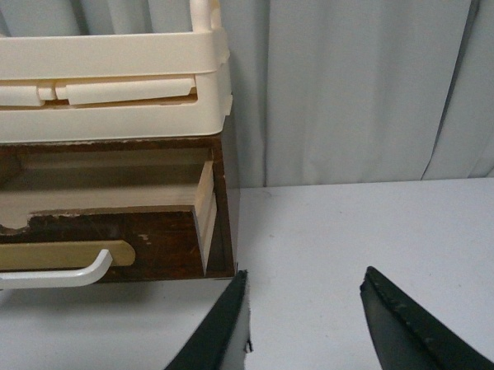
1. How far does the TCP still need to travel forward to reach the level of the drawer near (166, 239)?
The axial distance from the jaws to the drawer near (166, 239) is 6.1 in.
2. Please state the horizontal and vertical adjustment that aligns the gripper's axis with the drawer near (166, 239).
The alignment correction needed for the drawer near (166, 239) in the end effector's frame is 3.7 in to the left and 4.0 in down.
